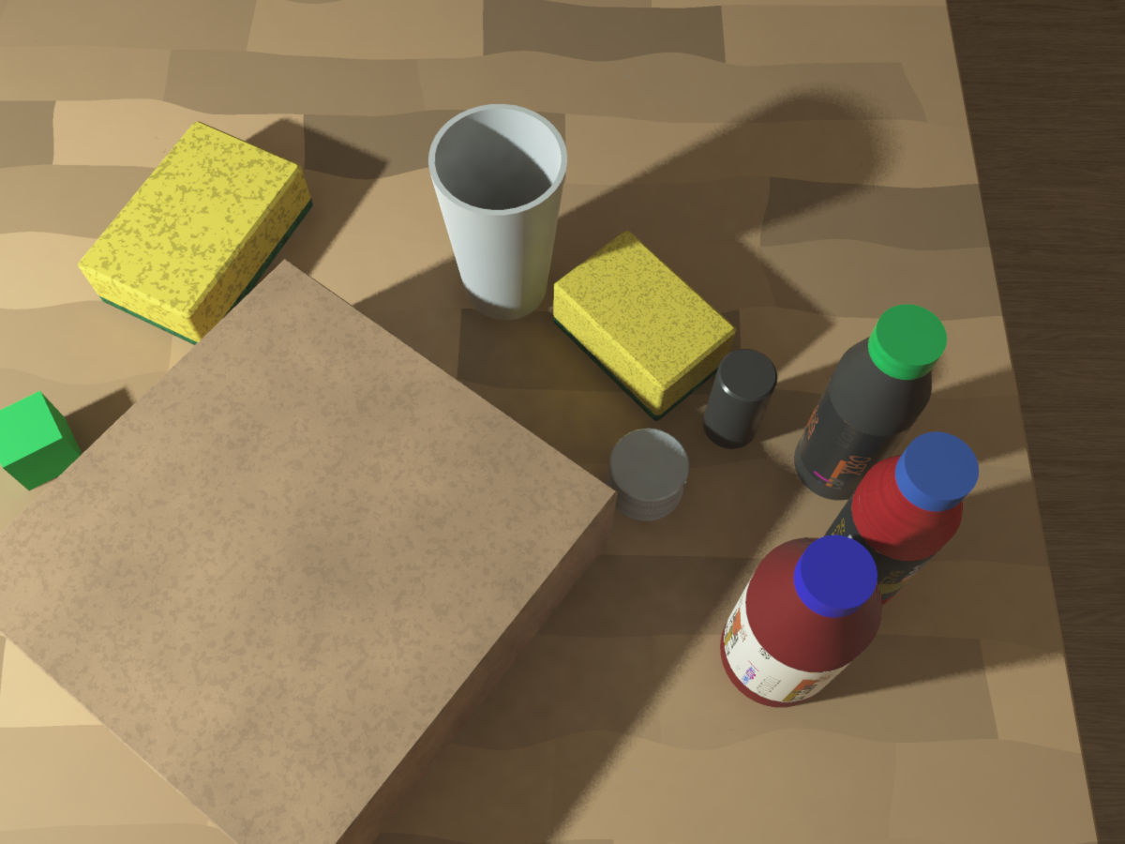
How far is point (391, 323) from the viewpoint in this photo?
24.64 inches

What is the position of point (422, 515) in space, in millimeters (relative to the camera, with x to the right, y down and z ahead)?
(-64, 43, 505)

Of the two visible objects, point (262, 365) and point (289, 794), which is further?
point (262, 365)

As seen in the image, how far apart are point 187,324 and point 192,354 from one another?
0.198ft

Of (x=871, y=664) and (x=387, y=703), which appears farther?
(x=871, y=664)

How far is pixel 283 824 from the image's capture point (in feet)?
1.467

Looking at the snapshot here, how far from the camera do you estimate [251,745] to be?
18.12 inches

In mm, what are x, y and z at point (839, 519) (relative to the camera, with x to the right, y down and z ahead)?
(131, 46, 518)

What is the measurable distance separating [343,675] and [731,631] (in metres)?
0.178

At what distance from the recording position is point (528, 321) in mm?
627

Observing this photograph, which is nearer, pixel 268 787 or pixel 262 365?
pixel 268 787

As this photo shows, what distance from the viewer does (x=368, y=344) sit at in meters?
0.542

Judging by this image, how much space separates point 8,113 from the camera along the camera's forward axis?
0.687 meters

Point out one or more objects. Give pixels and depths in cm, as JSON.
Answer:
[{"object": "cylinder", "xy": [739, 398], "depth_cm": 54.1}, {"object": "sponge", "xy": [641, 324], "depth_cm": 58.1}]

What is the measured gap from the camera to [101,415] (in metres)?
0.599

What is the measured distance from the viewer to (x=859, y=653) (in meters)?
0.456

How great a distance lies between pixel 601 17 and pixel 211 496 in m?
0.418

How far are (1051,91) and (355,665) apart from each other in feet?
5.331
